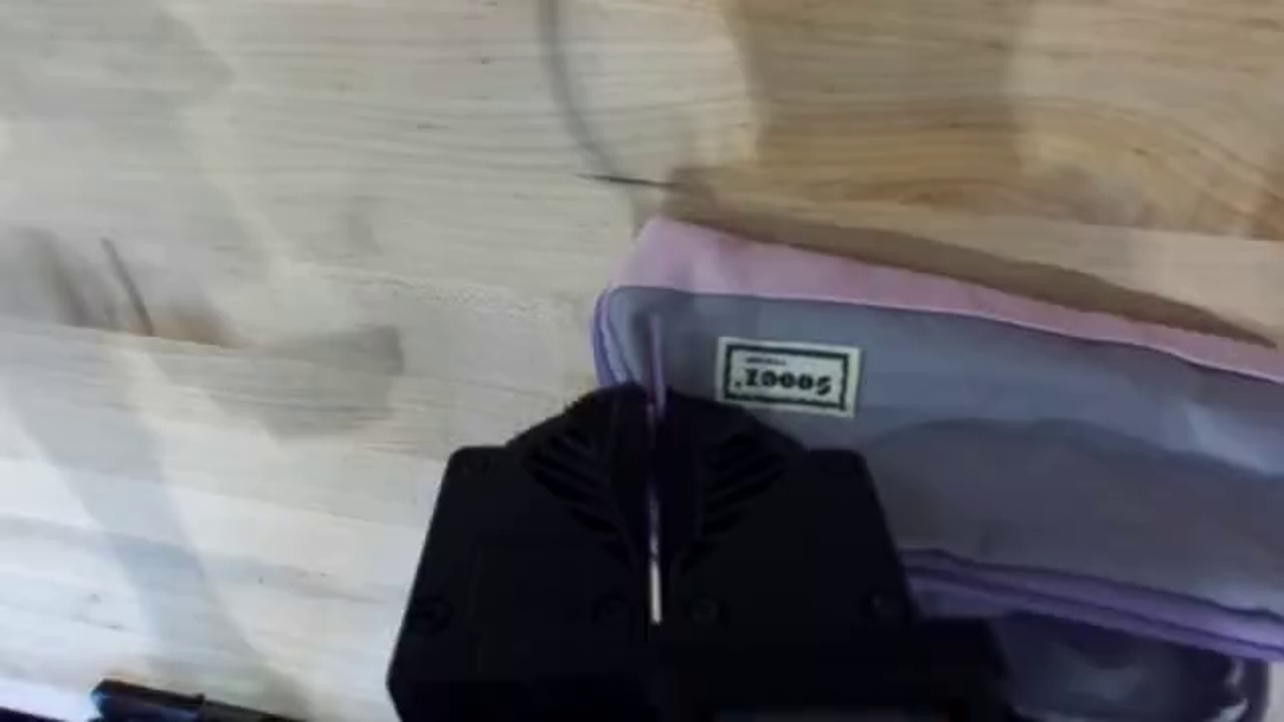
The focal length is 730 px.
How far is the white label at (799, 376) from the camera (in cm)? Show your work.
Physical span ≈ 4.1 cm
Opposite edges: (716, 368), (858, 382)
Span in the image = sqrt((858 - 716)^2 + (382 - 368)^2) = 143 px
Distance = focal length * physical span / span in the image = 730 * 4.1 / 143 = 20.9 cm
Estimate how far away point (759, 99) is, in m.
0.22
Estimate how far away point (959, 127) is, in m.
0.21
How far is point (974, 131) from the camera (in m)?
0.21
